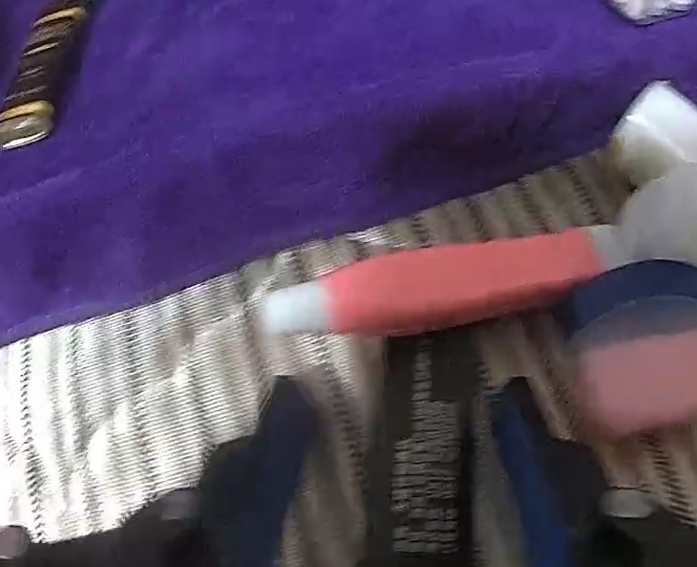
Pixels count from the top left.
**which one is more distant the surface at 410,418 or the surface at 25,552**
When the surface at 410,418 and the surface at 25,552 are compared by camera distance, the farther is the surface at 410,418.

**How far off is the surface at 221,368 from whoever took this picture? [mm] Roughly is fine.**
The camera is separated from the surface at 221,368 by 137 millimetres.

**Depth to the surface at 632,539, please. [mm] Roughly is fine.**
The camera sees the surface at 632,539 at a depth of 68 millimetres.

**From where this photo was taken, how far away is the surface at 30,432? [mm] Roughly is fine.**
In camera coordinates, the surface at 30,432 has a depth of 131 millimetres.

